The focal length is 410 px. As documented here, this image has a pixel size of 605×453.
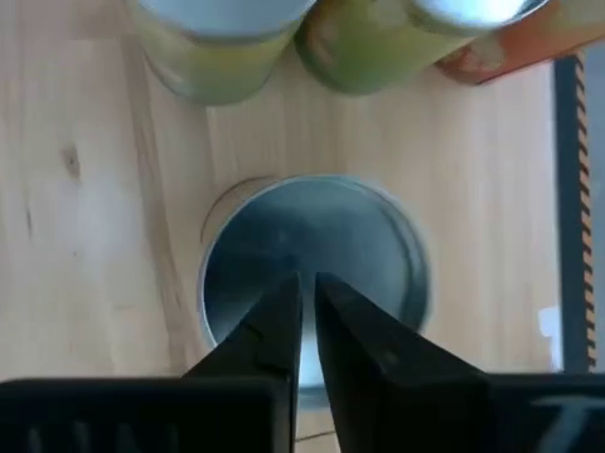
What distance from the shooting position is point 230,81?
0.158 metres

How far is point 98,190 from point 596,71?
1511 millimetres

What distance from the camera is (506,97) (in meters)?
0.236

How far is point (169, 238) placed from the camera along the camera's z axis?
0.242m

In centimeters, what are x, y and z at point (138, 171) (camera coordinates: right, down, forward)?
(-9.6, -3.2, 23.4)

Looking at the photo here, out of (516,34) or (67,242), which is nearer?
(516,34)

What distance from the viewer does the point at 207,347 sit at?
0.254 metres

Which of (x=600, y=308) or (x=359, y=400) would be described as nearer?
(x=359, y=400)

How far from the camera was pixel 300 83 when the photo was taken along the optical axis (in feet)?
0.684

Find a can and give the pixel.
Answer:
(310, 279)

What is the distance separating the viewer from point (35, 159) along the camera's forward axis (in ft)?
0.720

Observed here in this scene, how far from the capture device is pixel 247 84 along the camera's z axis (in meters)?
0.176

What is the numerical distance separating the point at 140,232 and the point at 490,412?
0.231 m

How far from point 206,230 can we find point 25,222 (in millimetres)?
101

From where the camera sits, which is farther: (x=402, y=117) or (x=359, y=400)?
(x=402, y=117)

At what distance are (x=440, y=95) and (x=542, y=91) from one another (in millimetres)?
64

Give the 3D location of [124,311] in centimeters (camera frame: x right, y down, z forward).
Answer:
(-10.7, 5.1, 24.0)

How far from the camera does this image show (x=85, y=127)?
22.4 centimetres
